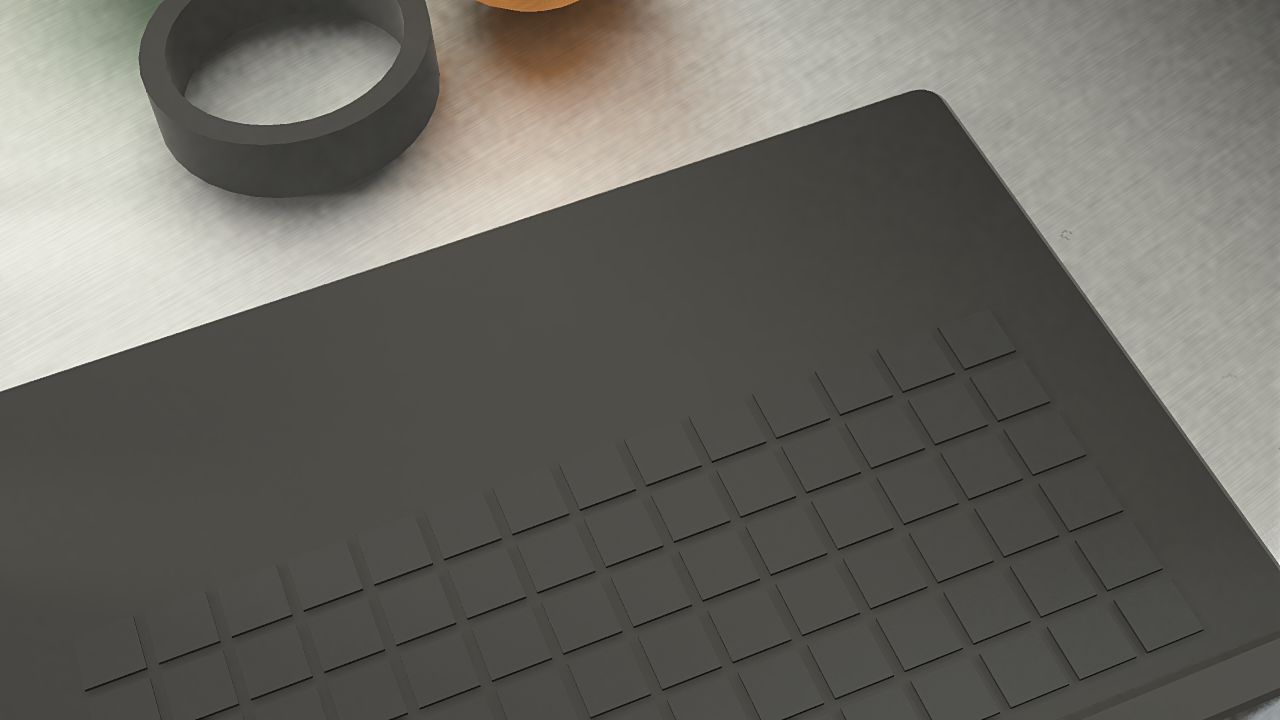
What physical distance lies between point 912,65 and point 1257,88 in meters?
0.11

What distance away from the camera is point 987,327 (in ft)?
1.70

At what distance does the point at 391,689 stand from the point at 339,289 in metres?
0.13

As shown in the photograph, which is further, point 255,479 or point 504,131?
point 504,131

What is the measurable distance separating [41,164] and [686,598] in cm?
26.6

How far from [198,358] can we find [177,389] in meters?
0.01

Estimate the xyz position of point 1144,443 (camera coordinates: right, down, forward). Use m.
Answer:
(0.135, 0.022, 0.493)

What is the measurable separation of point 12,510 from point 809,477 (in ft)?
0.70

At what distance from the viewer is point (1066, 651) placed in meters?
0.46

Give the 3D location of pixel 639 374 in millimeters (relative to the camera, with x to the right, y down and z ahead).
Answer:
(0, 4, 514)

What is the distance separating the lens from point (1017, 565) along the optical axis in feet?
1.55

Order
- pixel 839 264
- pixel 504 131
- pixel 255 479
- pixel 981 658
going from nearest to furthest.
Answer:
pixel 981 658
pixel 255 479
pixel 839 264
pixel 504 131

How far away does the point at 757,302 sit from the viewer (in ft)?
1.73

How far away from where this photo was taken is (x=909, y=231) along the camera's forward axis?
541mm

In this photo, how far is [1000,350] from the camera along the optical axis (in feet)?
1.68

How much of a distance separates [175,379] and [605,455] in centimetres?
12.5

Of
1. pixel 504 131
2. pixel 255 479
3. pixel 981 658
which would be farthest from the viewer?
pixel 504 131

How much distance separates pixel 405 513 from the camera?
0.49 meters

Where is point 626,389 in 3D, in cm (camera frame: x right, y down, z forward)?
(-0.4, 0.8, 51.1)

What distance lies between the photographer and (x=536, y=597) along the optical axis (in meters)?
0.47

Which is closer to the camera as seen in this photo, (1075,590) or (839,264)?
(1075,590)

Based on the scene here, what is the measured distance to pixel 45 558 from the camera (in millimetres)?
486
